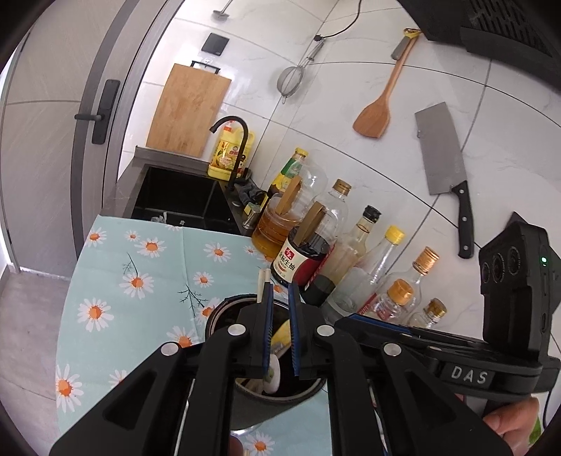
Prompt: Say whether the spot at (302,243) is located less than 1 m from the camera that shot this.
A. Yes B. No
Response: A. Yes

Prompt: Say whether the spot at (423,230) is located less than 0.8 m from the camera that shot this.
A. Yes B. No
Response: A. Yes

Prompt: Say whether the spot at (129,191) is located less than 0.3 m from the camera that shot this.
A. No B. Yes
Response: A. No

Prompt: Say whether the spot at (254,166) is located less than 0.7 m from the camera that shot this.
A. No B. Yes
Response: A. No

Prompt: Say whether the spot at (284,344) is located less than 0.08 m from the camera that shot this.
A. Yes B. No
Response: B. No

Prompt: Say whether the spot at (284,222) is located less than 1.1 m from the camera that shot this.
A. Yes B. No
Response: A. Yes

